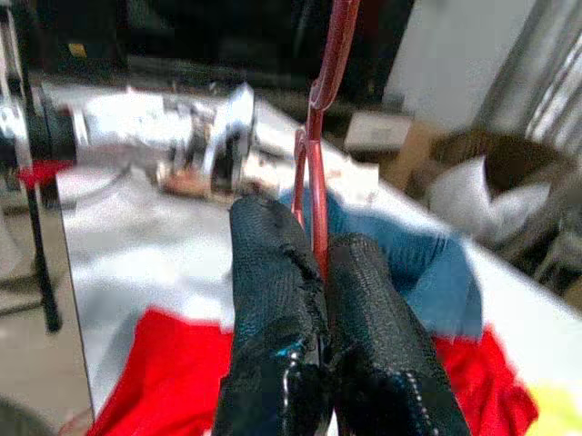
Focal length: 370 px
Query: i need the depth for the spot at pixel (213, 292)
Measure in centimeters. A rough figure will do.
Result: 45 cm
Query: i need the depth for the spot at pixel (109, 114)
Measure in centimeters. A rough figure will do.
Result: 37 cm
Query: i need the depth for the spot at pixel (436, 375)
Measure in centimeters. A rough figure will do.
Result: 6 cm
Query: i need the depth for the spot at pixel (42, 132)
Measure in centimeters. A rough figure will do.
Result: 34 cm
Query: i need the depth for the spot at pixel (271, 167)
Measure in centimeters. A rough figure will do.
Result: 65 cm
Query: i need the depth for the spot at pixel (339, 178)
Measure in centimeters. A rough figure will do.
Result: 77 cm
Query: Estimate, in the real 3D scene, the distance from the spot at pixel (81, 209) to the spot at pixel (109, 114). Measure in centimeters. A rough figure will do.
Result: 23 cm
